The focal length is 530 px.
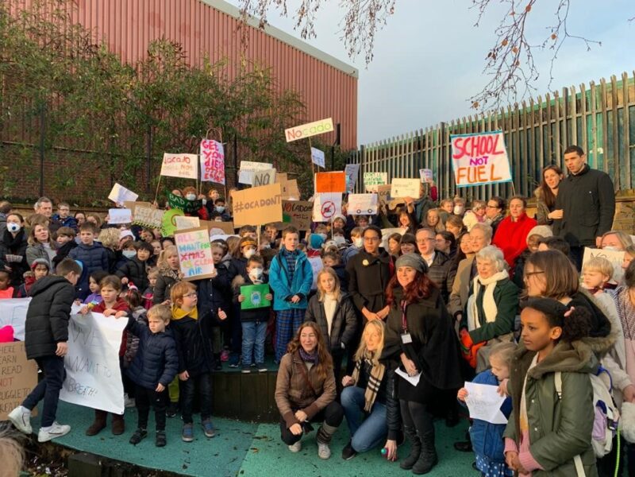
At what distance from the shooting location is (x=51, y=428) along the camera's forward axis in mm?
5215

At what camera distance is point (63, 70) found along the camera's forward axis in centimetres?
1409

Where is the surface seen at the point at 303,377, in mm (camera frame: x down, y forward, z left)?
(1297, 5000, 130)

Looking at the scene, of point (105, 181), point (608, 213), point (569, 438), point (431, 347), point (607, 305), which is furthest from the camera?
point (105, 181)

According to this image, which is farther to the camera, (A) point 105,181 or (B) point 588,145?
(A) point 105,181

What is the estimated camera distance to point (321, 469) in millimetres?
4617

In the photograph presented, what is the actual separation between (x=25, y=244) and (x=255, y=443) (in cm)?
477

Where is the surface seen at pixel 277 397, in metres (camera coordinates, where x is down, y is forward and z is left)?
(1.47, 4.96, 0.37)

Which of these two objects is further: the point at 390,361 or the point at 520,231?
the point at 520,231

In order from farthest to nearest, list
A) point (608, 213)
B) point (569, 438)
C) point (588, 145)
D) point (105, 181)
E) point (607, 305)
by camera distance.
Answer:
point (105, 181)
point (588, 145)
point (608, 213)
point (607, 305)
point (569, 438)

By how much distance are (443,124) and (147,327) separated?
11760mm

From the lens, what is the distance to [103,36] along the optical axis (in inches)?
646

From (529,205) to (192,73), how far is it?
11.5 meters

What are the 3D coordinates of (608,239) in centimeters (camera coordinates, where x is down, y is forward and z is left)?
(1, 502, -273)

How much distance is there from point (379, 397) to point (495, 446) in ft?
4.32

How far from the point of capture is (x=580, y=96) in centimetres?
1083

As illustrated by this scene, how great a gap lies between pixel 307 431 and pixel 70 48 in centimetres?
1423

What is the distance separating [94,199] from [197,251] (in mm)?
9744

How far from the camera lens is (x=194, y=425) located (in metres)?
5.64

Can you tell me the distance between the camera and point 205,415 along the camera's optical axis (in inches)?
216

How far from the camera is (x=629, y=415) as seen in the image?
10.7ft

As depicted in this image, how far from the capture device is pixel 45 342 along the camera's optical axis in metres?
5.17
